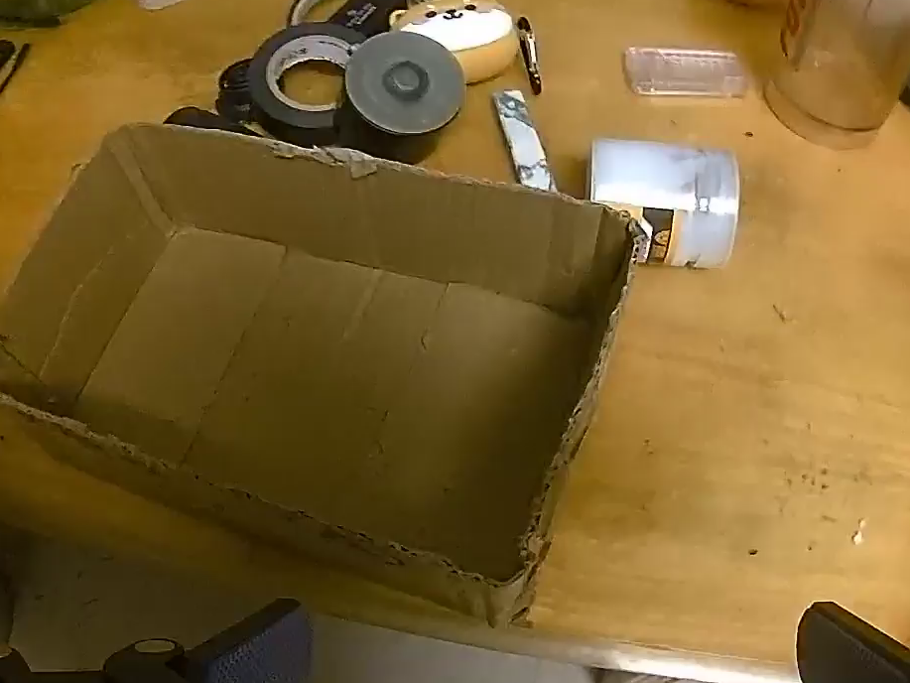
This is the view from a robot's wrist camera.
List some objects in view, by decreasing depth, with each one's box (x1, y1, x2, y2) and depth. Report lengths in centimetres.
- clear plastic case: [624, 47, 749, 97], 38.4 cm
- black tape roll: [247, 23, 365, 146], 33.1 cm

